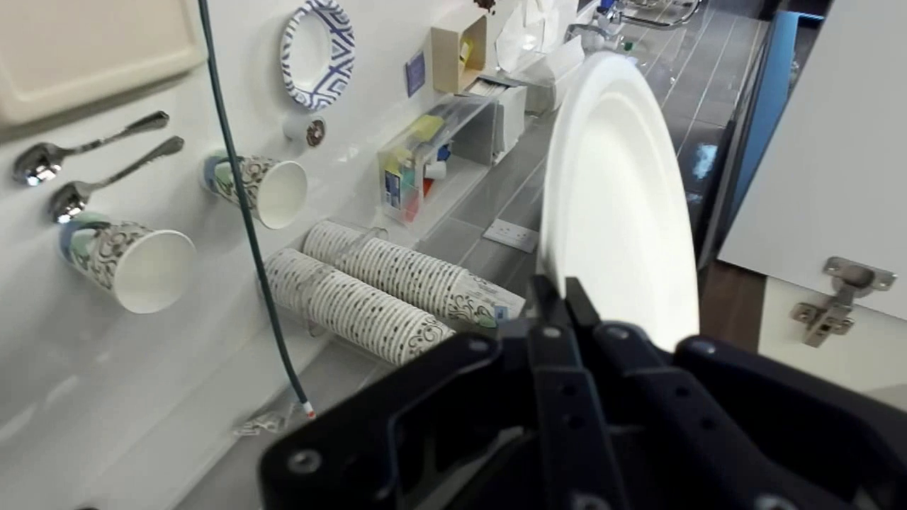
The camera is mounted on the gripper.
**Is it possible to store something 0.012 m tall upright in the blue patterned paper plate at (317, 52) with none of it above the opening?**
Yep.

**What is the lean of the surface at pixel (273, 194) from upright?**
87 degrees.

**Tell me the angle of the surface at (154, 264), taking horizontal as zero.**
4 degrees.

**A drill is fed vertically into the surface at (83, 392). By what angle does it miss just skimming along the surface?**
90 degrees.

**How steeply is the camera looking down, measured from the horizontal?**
19 degrees.

